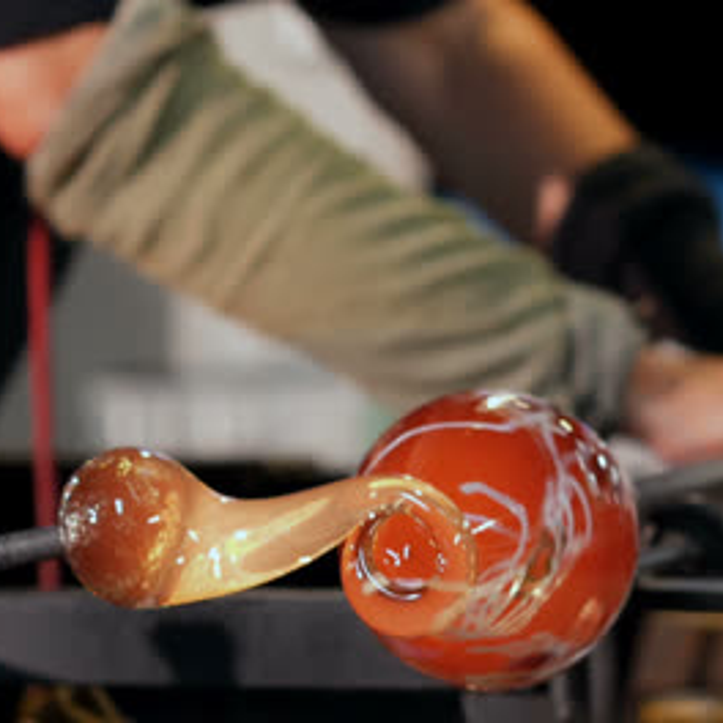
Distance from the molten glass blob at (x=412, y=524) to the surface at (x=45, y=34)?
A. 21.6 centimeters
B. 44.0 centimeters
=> B
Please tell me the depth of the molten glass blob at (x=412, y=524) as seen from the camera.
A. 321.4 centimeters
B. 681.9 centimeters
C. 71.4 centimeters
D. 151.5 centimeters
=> C
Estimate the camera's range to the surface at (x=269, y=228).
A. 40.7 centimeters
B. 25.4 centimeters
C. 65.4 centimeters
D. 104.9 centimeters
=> D
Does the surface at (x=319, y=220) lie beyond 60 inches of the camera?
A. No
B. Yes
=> A
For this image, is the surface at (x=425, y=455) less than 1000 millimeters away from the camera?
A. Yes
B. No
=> A
